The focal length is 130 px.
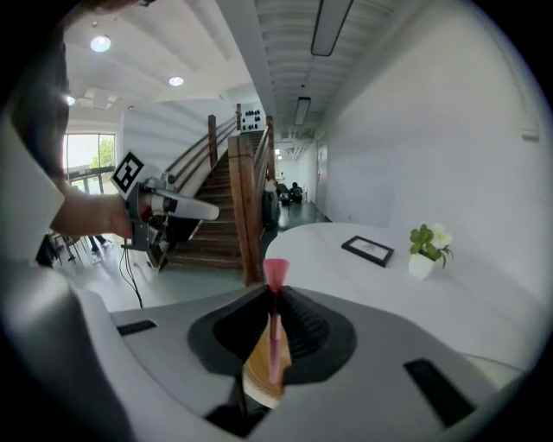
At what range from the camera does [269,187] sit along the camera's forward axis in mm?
2365

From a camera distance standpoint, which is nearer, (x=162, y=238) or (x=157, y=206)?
(x=157, y=206)

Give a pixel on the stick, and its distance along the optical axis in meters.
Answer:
(275, 278), 0.108 meters

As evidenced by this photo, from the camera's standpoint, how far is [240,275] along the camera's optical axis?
1.360 metres

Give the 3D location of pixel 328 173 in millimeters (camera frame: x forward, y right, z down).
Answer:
(2655, 1116, -1042)

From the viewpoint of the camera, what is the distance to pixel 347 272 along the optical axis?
305mm

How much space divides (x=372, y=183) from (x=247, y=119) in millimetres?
6203

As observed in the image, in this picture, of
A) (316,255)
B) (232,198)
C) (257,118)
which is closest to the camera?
(316,255)

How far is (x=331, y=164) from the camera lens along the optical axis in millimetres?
2455

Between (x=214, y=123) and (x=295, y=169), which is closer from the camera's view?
(x=214, y=123)

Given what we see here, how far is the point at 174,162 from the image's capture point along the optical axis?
5.348 feet

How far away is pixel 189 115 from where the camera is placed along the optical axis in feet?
5.872

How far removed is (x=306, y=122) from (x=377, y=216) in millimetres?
3106

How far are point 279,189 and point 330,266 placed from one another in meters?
3.294

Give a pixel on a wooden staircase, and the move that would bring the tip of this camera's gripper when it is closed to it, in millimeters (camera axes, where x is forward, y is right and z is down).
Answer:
[234, 204], offset (870, -331, -179)

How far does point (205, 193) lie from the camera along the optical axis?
2.184 metres

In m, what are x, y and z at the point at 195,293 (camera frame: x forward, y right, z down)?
(1.086, -0.836, 0.749)

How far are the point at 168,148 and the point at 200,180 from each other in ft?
2.977

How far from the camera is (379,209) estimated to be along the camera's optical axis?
1121 millimetres
